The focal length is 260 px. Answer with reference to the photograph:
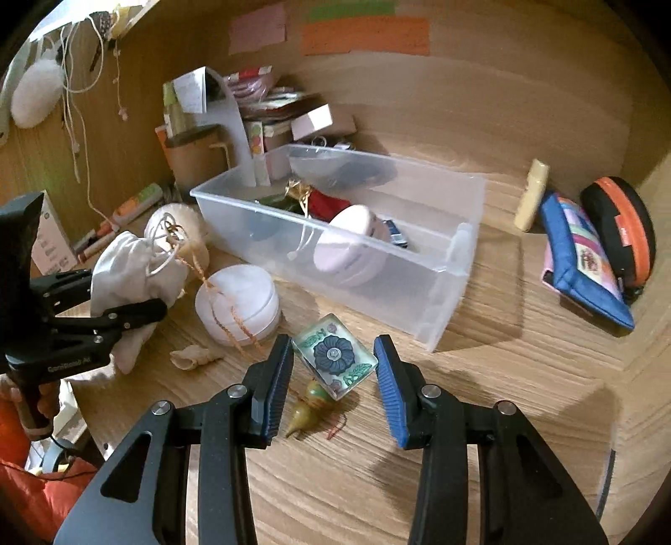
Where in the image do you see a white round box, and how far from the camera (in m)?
[239,302], 0.177 m

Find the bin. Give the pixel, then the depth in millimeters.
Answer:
(452, 268), 126 millimeters

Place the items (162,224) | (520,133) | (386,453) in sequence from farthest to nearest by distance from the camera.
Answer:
(520,133) → (162,224) → (386,453)

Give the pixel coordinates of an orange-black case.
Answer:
(620, 227)

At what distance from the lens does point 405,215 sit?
0.30 m

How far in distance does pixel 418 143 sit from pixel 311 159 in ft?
0.54

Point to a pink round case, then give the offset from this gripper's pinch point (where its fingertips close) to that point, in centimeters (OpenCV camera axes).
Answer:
(347, 247), offset (0.9, -5.6, 3.3)

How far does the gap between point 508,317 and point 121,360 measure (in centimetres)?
32.0

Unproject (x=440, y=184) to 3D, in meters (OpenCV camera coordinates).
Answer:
(0.116, -0.101, 0.246)

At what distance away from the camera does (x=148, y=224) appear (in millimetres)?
212

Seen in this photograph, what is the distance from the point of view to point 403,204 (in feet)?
0.94

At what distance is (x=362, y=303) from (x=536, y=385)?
0.16 meters

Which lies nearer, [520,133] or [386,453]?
[386,453]

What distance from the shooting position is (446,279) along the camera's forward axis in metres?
0.13

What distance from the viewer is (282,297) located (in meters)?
0.22

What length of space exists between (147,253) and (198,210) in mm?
233

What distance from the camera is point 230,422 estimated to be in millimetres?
62

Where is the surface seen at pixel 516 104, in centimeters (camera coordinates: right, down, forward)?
(24.4, -23.1, 21.6)

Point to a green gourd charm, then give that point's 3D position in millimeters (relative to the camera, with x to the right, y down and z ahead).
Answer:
(310, 407), at (-13, 79, 145)

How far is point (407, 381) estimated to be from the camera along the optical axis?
8.3 cm

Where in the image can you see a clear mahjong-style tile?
(334,356)

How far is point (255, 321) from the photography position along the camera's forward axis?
172 millimetres

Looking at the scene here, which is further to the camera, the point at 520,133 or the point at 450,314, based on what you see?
the point at 520,133
